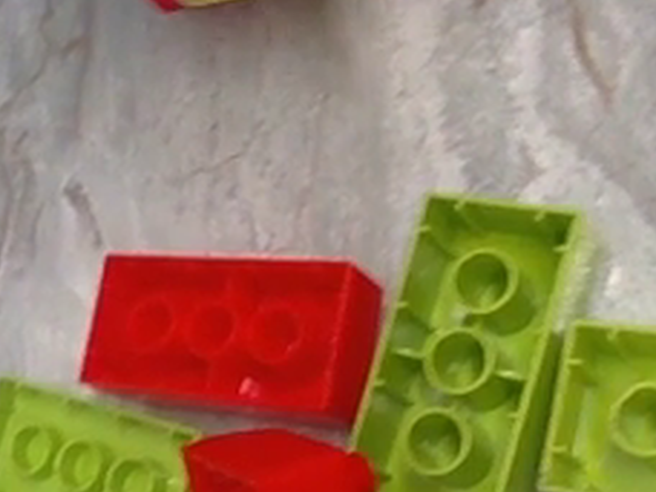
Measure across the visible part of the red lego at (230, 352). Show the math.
True size ~ 3.4 cm
Opposite edges: (223, 411), (242, 257)
Size in pixels = sqrt((242 - 223)**2 + (411 - 257)**2) = 155 px
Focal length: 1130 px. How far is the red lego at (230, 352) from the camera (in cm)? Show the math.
Depth = focal length * true size / size in pixels = 1130 * 3.4 / 155 = 24.8 cm
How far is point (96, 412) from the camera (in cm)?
27.4
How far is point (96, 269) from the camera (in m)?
0.296
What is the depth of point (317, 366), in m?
0.235
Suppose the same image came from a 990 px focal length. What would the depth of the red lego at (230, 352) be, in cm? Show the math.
Depth = focal length * true size / size in pixels = 990 * 3.4 / 155 = 21.7 cm
